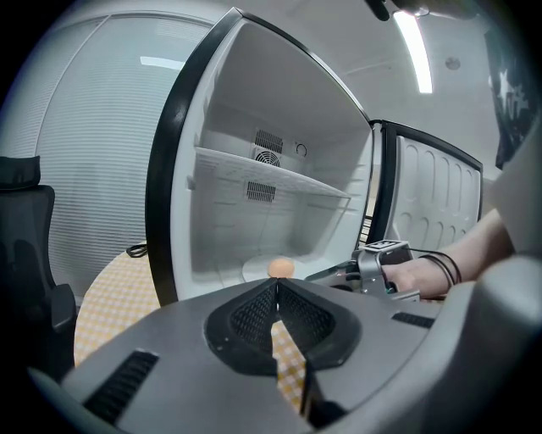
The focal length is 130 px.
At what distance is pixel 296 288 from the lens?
85 mm

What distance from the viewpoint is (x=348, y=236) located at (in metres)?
0.311

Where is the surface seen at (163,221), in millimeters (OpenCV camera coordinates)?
(-88, 4, 85)

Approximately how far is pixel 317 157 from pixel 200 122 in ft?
1.286

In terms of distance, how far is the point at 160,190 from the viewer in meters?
0.079

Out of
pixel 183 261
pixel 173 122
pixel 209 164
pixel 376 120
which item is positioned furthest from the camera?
pixel 376 120

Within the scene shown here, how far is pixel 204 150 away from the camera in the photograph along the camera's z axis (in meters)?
0.119

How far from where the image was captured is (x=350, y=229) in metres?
0.309

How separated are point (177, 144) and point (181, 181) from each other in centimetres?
3.1

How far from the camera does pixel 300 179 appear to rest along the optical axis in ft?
0.680

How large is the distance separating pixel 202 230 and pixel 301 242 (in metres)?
0.320

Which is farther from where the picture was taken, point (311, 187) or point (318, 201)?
point (318, 201)

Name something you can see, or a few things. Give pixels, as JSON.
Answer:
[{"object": "egg", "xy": [280, 269]}]

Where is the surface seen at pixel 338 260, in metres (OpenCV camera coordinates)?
(0.186, 0.126, 0.330)

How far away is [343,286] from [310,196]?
0.312 m

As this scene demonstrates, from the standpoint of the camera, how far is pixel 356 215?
297mm

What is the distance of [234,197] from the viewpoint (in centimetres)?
31.7

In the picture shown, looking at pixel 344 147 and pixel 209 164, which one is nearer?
pixel 209 164
